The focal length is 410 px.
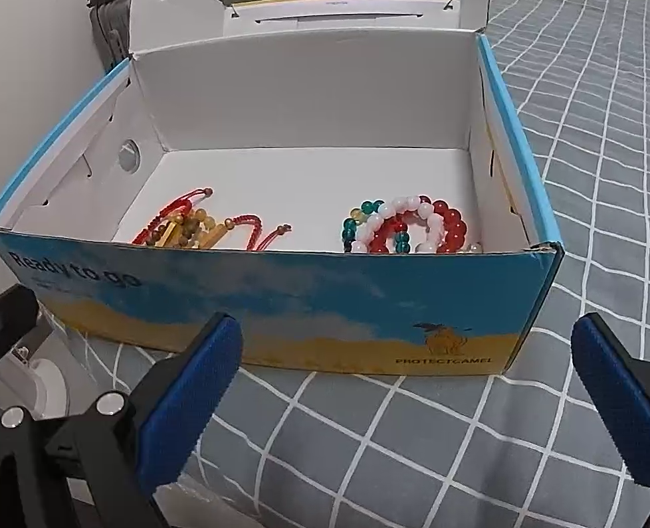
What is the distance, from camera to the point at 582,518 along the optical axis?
15.4cm

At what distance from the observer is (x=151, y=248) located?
6.63 inches

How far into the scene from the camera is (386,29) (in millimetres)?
284

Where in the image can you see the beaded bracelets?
(411, 225)

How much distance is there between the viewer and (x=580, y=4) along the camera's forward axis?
634 millimetres

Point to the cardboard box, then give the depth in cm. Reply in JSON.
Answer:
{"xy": [294, 304], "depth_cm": 18.3}

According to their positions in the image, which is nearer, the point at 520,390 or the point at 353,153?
the point at 520,390

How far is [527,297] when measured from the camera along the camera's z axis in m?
0.157

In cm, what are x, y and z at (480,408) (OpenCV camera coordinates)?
(8.3, 8.4, 21.0)

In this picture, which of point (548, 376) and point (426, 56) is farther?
point (426, 56)

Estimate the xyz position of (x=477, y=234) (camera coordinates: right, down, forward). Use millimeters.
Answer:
(112, -20, 285)

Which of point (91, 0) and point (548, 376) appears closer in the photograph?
point (548, 376)

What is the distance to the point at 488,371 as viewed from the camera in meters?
0.218

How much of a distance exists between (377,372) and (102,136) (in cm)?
30.4

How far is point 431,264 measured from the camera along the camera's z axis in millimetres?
147

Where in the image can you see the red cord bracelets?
(200, 228)

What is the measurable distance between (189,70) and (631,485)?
46.3 centimetres

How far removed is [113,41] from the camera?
2.353ft

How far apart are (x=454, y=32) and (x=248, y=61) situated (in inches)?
7.10

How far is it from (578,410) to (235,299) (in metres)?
0.195
